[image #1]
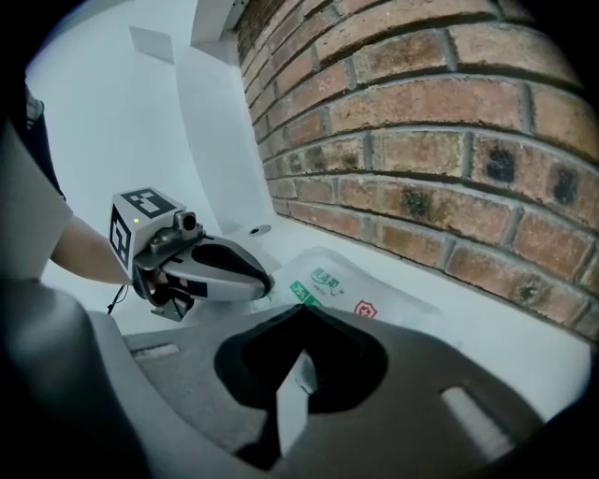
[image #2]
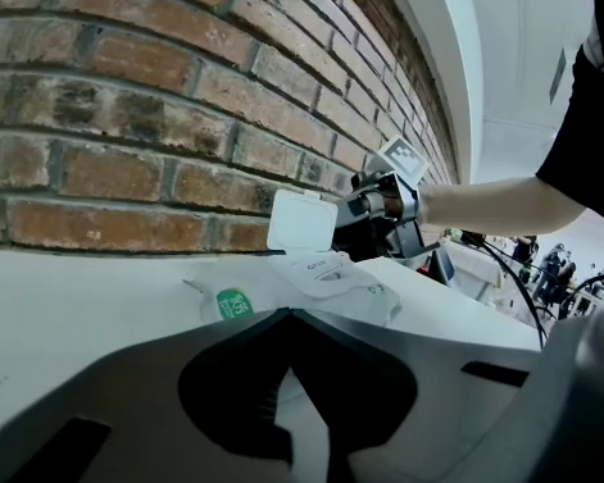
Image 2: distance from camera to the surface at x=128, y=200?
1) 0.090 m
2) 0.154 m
2
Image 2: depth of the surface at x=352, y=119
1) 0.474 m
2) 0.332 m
2
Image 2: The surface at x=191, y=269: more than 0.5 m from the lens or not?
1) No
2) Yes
1
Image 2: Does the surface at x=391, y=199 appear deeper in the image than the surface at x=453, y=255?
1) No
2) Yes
1
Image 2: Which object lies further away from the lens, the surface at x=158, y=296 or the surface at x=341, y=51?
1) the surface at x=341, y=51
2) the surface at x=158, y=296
1
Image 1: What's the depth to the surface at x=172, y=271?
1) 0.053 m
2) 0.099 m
2
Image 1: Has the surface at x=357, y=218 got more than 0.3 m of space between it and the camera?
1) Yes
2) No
2
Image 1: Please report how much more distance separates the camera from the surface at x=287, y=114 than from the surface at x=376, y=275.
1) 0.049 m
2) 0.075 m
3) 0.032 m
1
